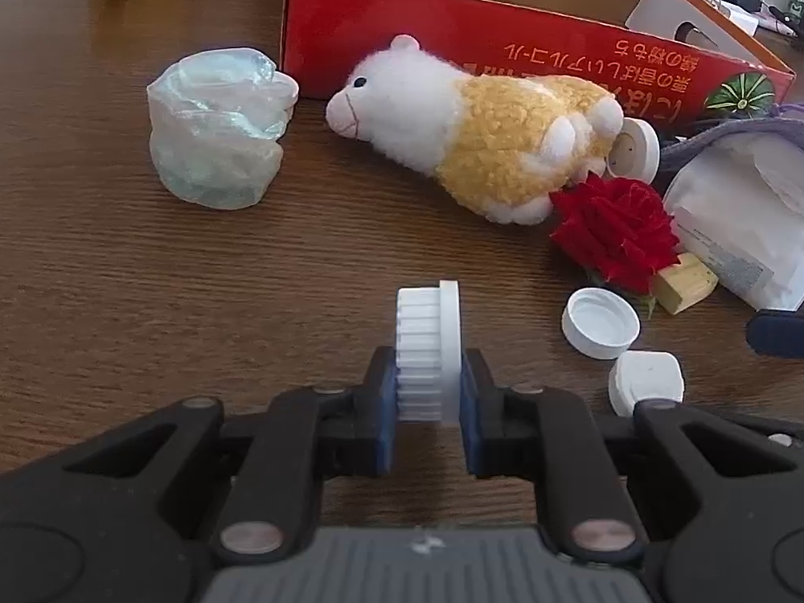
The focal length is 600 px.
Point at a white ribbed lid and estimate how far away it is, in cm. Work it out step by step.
Position in the image: (426, 310)
Opposite edges: (428, 288), (428, 421)
Span in the image = 421 - 288 = 133 px
Physical span ≈ 3.4 cm
Depth = focal length * physical span / span in the image = 600 * 3.4 / 133 = 15.3 cm
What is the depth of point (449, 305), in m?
0.147
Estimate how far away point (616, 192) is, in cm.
24.7
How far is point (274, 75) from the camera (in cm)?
23.8
